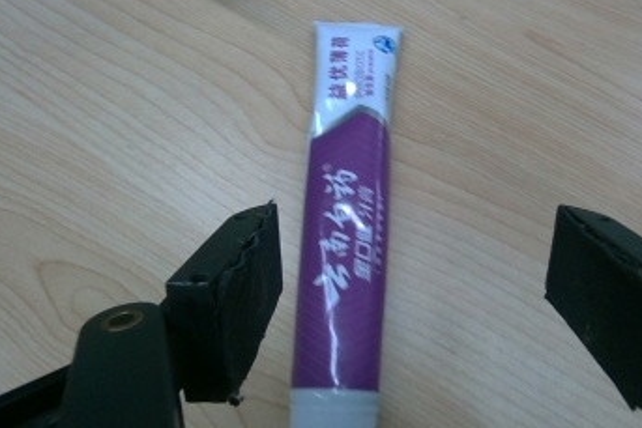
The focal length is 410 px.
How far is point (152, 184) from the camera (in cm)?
17.7
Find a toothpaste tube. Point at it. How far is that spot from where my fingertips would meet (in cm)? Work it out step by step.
Where the fingertips would meet: pixel (411, 227), depth ≈ 11.2 cm
Toothpaste tube: pixel (345, 217), depth ≈ 15.1 cm
Forward = object depth - fingertip depth = 15.1 - 11.2 = 3.9 cm
Right of the fingertips ≈ -2.1 cm
Down from the fingertips ≈ -0.1 cm
Straight-line distance = √(forward² + right² + down²) = √(3.9² + (-2.1)² + (-0.1)²) = 4.4 cm
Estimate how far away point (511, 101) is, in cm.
20.2
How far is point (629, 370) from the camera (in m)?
0.071
